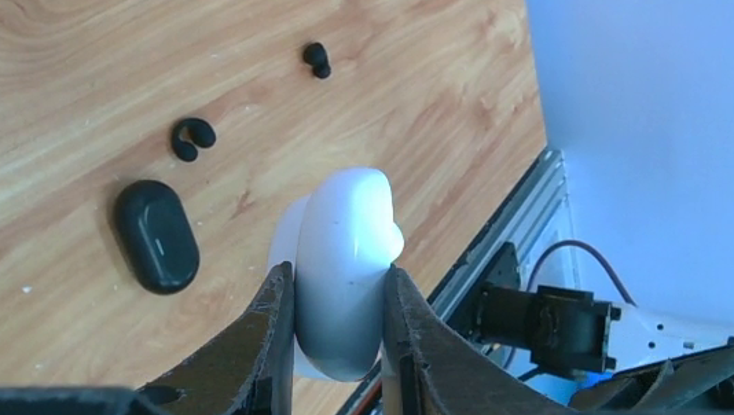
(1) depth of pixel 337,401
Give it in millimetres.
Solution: The camera is 487mm from pixel 337,401.
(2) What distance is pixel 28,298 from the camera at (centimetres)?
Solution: 28.4cm from the camera.
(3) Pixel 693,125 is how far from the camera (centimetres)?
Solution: Roughly 75.1cm.
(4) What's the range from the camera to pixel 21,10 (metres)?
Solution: Roughly 0.273m from the viewpoint.
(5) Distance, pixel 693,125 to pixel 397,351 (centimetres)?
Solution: It comes to 77.1cm.
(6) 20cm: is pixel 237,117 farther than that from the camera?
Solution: yes
